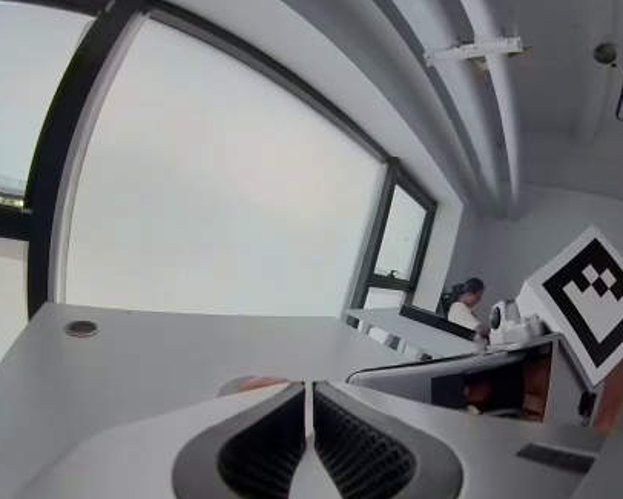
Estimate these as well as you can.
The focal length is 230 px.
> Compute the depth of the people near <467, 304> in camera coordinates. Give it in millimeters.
1779
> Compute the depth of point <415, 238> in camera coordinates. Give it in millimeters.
2113
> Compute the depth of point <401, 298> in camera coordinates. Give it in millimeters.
2177
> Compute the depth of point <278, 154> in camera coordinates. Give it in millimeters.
1067
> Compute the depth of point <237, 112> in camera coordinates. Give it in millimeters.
896
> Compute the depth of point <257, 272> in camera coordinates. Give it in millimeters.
1110
